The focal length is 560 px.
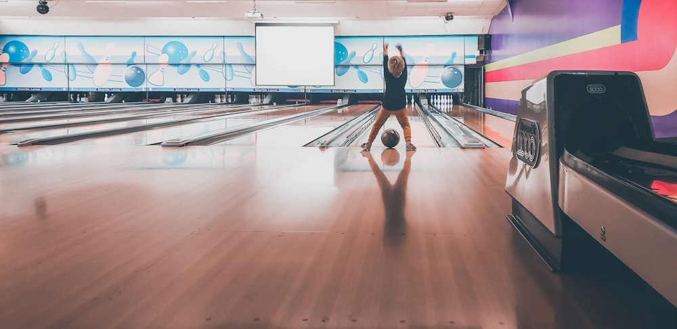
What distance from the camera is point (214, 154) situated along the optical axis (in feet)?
13.8

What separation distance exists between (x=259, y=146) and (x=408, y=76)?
10042 millimetres

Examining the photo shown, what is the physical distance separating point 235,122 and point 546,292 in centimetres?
692

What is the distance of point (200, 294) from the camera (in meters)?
1.33

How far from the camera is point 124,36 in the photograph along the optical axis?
1476 centimetres

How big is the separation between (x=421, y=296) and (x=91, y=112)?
9.63m

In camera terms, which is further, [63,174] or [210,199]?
[63,174]

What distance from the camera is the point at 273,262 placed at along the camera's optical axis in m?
1.58

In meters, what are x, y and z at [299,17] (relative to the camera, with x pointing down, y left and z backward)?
(-3.47, 0.92, -13.16)

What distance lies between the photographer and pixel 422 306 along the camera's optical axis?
4.15 ft

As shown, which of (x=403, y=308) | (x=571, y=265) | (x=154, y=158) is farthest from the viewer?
(x=154, y=158)

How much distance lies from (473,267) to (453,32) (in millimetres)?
13147

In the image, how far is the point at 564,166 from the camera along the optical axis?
1.52 metres

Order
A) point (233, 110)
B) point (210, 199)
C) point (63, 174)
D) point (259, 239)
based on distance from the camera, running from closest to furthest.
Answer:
point (259, 239) < point (210, 199) < point (63, 174) < point (233, 110)

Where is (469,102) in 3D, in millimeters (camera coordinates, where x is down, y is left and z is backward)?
(-1619, -3423, -14578)

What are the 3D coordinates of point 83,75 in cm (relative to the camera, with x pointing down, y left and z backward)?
(-239, 685, -1499)

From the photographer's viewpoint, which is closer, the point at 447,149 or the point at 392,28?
the point at 447,149

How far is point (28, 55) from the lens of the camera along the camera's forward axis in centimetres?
1488

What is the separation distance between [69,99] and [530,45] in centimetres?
1233

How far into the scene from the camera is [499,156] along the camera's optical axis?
418cm

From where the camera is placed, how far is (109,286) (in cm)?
138

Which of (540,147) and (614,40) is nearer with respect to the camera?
(540,147)

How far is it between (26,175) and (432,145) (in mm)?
3292
